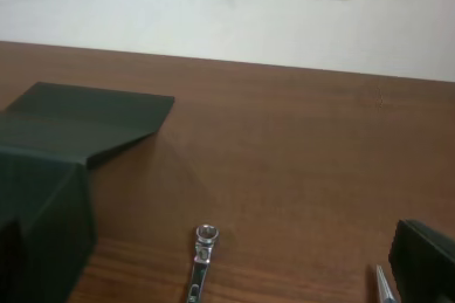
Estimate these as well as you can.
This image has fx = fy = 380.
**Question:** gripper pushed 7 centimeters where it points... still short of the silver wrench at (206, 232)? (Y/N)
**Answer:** Y

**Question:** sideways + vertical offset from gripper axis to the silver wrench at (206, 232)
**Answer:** left 0.2 centimeters and down 16.5 centimeters

